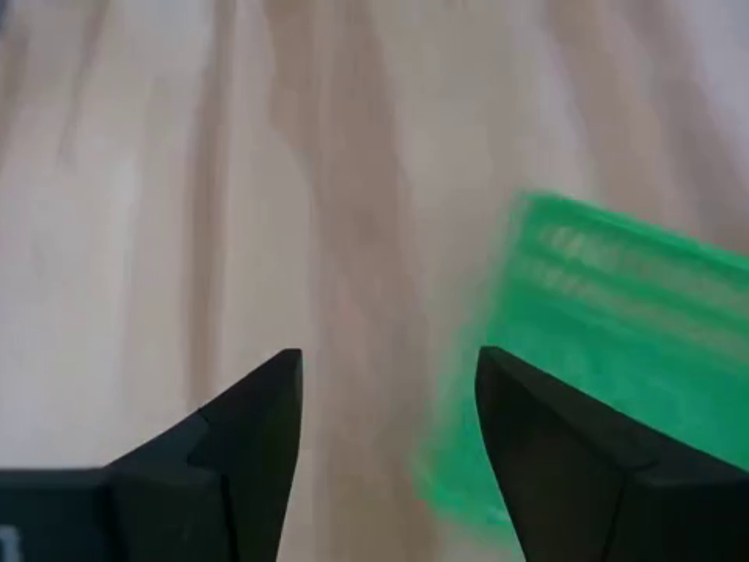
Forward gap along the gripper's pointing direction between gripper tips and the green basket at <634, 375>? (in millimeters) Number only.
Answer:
100
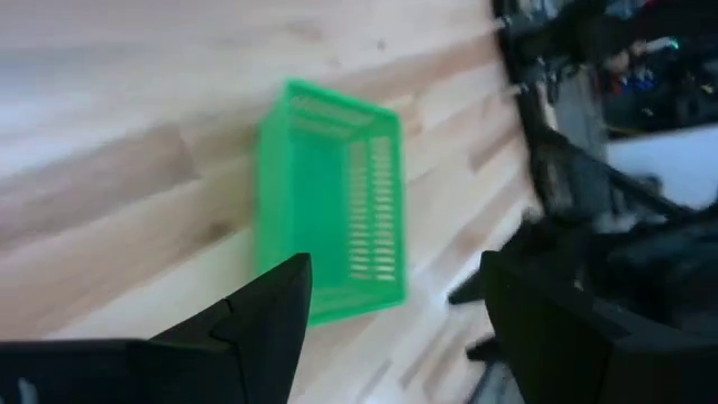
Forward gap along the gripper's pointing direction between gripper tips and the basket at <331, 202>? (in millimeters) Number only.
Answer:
189
